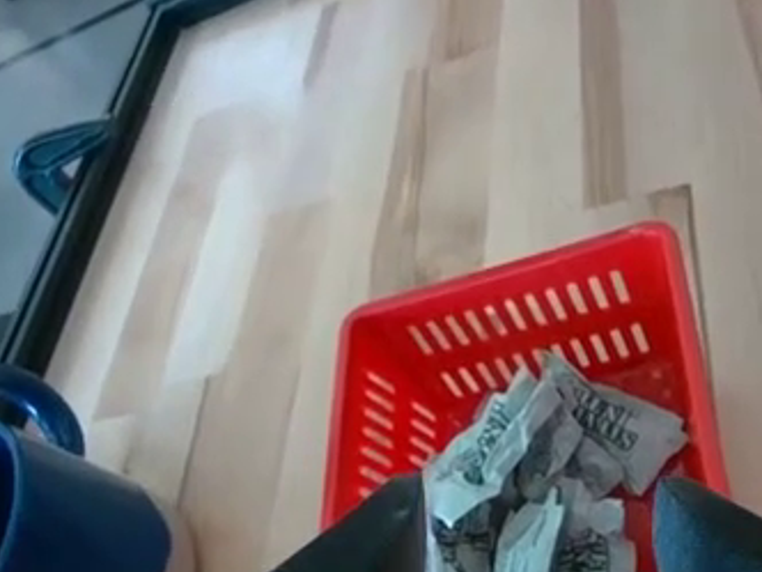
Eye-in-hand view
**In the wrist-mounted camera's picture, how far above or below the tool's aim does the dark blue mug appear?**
down by 2.8 inches

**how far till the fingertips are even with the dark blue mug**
around 3.8 inches

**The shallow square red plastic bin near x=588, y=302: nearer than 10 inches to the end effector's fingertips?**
yep

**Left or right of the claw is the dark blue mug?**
left

